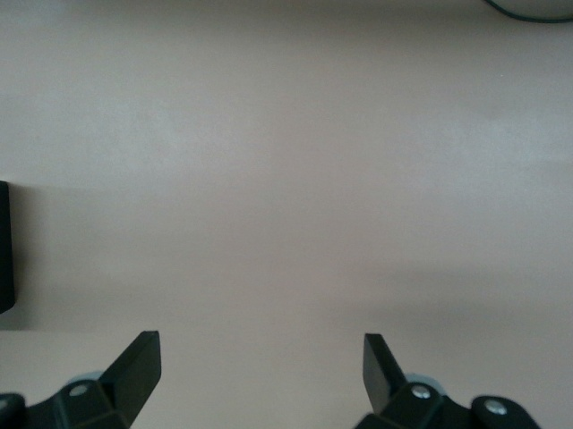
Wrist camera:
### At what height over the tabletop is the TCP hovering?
About 42.8 centimeters.

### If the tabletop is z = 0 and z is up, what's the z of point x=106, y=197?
About 0.0 centimeters.

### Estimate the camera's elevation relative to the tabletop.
About 58.7 centimeters.

